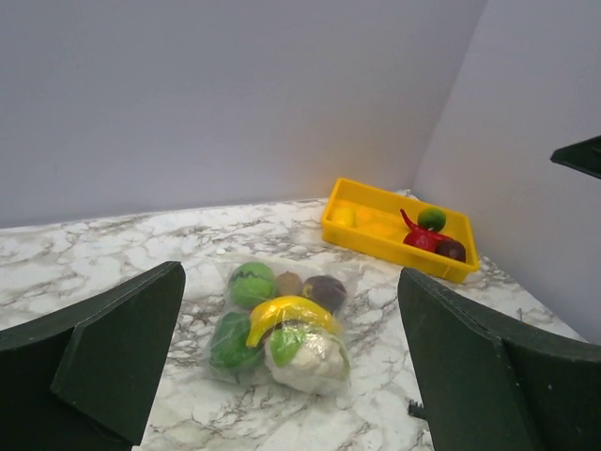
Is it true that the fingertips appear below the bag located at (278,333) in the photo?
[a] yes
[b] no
b
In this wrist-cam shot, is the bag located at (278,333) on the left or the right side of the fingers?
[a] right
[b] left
b
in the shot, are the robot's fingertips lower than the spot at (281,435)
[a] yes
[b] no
b
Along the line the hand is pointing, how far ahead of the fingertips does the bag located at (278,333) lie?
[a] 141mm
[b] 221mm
a
